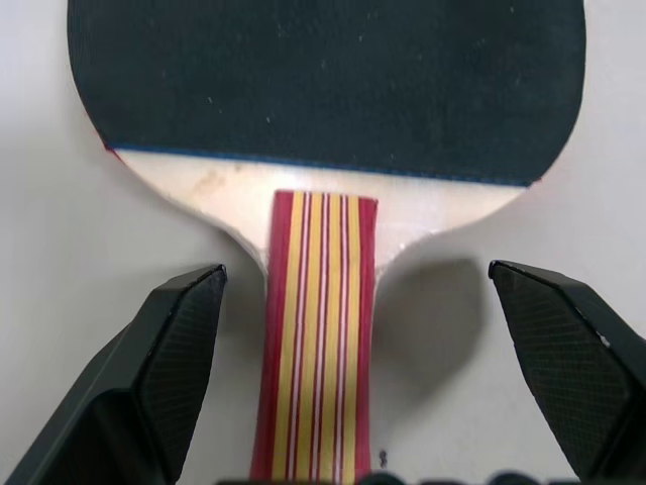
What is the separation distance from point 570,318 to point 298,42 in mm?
94

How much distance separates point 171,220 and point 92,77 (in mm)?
43

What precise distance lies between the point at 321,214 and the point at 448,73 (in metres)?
0.057

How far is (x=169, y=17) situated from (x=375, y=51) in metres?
0.057

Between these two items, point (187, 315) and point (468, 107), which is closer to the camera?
point (187, 315)

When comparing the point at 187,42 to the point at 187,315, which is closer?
the point at 187,315

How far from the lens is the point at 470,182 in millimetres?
108

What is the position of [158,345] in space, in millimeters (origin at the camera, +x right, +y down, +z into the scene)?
(-27, 17, 66)

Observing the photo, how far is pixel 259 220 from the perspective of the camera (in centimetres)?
10.0

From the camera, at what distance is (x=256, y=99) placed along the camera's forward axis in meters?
0.107

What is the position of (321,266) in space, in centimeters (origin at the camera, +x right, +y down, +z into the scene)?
(0.1, 0.5, 9.4)

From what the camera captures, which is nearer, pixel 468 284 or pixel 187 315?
pixel 187 315

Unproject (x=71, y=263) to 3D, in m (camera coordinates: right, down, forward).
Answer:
(-0.071, 0.006, 0.112)

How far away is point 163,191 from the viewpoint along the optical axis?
4.06 inches

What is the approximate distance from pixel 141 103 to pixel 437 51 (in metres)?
0.083

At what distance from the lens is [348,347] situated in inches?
3.49

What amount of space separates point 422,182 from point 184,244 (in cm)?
7.1

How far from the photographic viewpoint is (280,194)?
10.0 cm

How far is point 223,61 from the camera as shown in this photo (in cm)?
10.7

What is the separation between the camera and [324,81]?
0.357 feet

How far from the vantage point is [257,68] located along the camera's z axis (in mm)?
107
